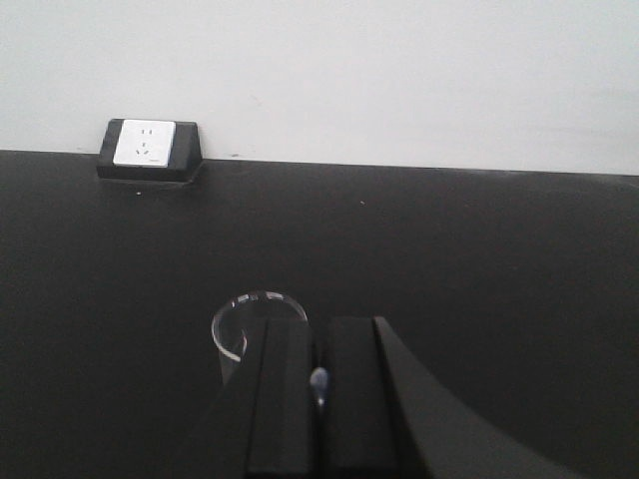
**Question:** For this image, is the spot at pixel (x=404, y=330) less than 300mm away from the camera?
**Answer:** no

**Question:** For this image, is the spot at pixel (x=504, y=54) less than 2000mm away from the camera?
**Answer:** yes

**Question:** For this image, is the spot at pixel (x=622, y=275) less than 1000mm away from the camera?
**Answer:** yes

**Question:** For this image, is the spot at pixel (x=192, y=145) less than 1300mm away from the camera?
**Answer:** yes

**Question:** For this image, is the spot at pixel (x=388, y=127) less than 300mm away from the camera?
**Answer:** no

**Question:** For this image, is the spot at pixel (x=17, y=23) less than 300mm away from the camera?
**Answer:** no

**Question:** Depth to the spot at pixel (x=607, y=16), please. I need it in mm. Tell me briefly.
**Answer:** Somewhere near 712mm.

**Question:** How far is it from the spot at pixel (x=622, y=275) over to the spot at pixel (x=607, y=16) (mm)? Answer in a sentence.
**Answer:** I'd say 377mm.

